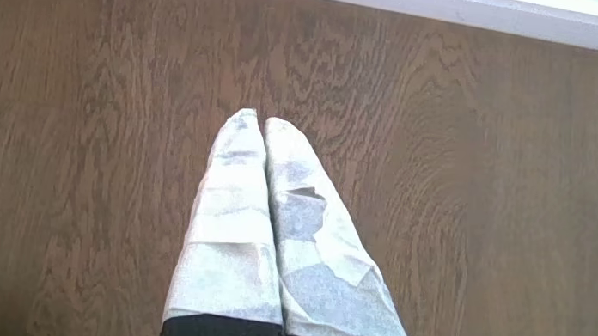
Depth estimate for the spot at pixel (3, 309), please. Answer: It's 61.3 cm away.
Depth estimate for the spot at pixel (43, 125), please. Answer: It's 66.6 cm away.
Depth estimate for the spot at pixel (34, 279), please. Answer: It's 62.8 cm away.
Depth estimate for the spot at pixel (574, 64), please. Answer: It's 84.6 cm away.
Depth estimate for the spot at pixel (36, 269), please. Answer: It's 63.0 cm away.
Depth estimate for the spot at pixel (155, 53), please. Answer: It's 71.7 cm away.
